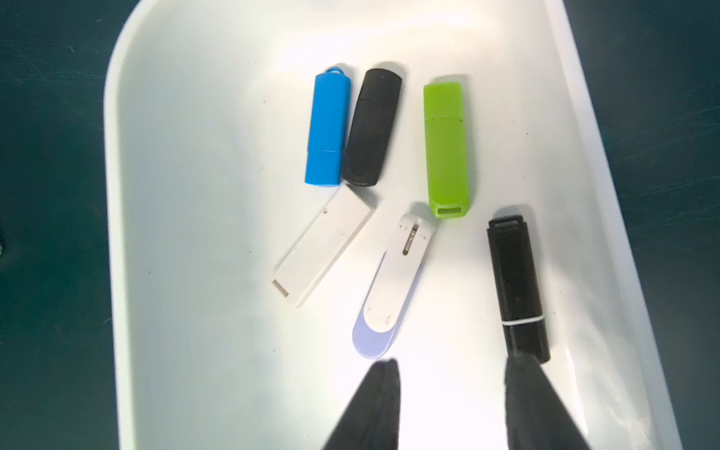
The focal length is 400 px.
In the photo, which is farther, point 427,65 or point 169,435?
point 427,65

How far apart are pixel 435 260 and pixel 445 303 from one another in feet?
0.06

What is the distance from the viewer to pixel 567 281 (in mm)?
167

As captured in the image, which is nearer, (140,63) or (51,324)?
(140,63)

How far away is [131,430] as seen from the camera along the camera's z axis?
0.16 metres

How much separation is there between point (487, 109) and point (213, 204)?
133 mm

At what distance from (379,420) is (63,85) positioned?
27.2 centimetres

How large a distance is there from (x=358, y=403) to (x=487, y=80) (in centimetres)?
15.3

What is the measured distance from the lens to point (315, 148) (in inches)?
7.95

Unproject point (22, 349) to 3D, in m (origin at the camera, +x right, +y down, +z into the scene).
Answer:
(-0.167, 0.056, 0.258)

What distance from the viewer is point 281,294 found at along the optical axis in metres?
0.21

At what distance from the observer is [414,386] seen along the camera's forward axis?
194 millimetres

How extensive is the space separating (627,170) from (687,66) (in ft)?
0.18

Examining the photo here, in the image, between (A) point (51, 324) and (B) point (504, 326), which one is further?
(A) point (51, 324)

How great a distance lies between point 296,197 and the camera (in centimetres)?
21.3

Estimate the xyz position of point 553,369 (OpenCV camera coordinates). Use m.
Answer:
(0.086, 0.059, 0.174)

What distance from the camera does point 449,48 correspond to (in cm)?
19.1

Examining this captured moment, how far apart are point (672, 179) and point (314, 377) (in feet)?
0.61

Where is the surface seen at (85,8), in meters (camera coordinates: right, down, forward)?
(-0.159, -0.121, 0.262)

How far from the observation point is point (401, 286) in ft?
0.64

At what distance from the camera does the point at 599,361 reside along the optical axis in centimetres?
14.9
